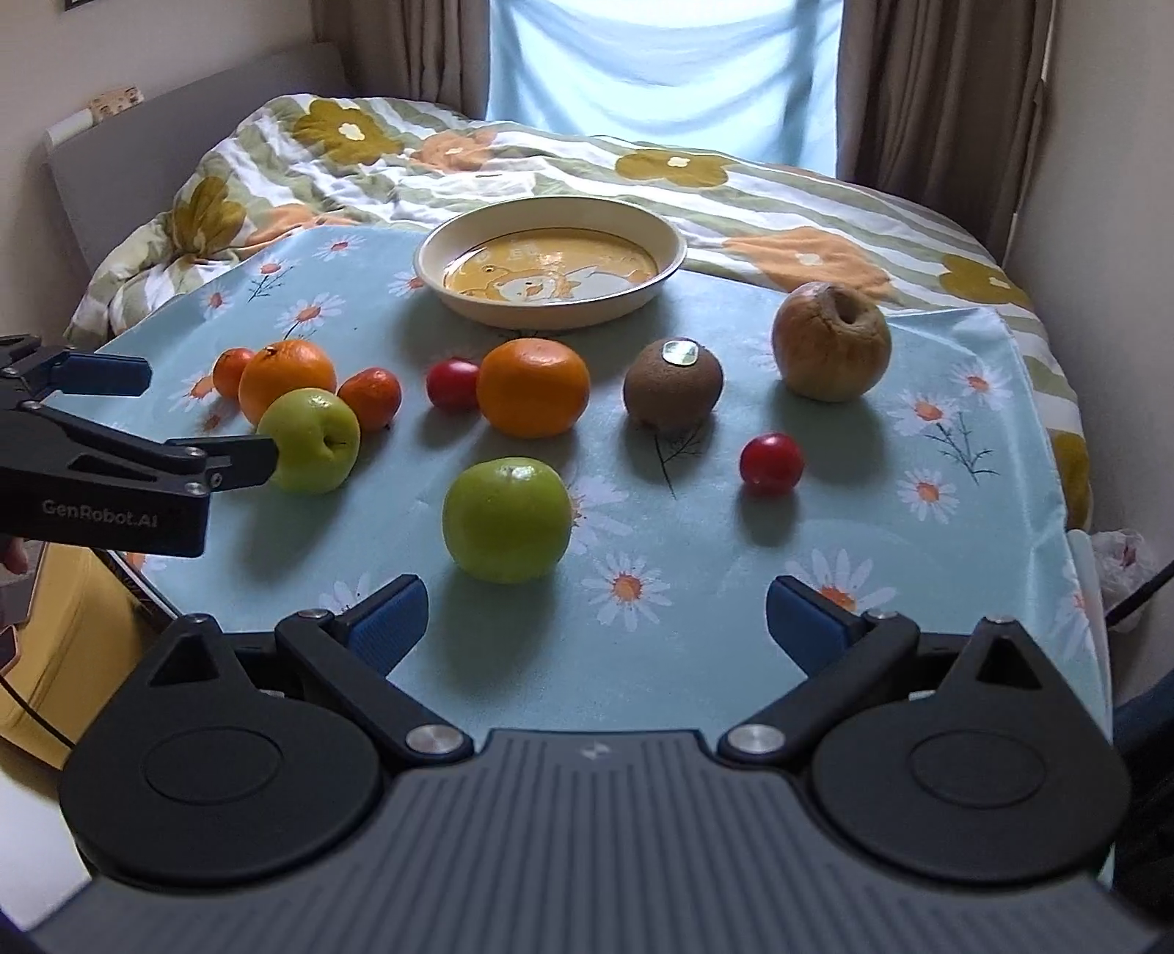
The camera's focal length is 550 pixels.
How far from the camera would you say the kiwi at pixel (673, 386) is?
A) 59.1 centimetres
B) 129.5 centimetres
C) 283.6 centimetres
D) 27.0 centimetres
D
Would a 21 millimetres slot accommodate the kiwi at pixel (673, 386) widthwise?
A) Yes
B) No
B
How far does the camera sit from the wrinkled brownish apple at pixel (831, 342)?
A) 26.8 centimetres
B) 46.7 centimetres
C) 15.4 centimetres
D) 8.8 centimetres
A
